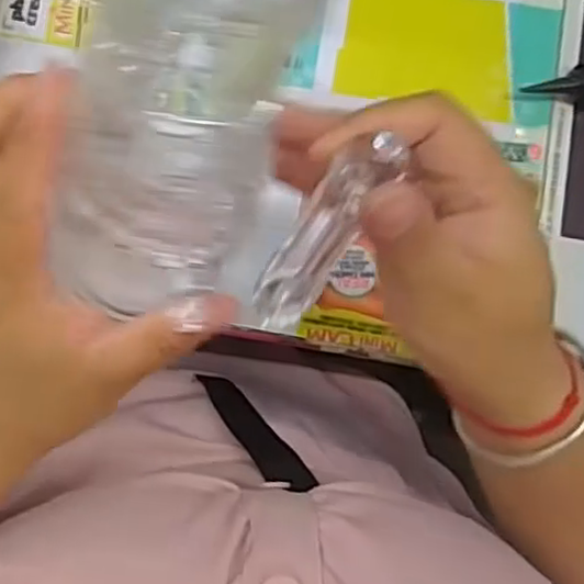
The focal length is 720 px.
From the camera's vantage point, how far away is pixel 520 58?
450mm

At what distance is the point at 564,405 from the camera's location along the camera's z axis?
11.62 inches

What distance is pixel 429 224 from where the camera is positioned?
9.52 inches

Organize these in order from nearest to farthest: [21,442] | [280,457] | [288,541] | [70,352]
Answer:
[70,352]
[21,442]
[288,541]
[280,457]

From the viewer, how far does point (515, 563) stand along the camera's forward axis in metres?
0.332

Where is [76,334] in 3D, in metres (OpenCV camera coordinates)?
(-0.073, 0.014, 0.238)

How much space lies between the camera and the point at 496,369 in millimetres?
271

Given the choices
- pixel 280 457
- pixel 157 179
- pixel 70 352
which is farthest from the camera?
pixel 280 457

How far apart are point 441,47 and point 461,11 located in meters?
0.027

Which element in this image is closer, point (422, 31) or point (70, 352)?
point (70, 352)

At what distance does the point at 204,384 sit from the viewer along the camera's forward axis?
18.67 inches

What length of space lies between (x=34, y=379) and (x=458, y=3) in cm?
34.0

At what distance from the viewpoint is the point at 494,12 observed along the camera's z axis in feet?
1.465

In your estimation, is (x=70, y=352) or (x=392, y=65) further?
(x=392, y=65)

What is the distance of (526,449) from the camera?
30.4cm

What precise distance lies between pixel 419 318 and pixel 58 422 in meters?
0.133

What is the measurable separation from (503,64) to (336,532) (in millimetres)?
292

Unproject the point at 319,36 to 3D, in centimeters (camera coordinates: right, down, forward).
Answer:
(1.6, -15.1, 42.0)

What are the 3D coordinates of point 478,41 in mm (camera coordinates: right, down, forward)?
(109, -152, 445)

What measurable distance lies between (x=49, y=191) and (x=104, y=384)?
0.076 meters

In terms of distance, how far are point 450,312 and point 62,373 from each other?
5.18 inches

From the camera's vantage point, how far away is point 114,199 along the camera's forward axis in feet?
0.695

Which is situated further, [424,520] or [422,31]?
[422,31]
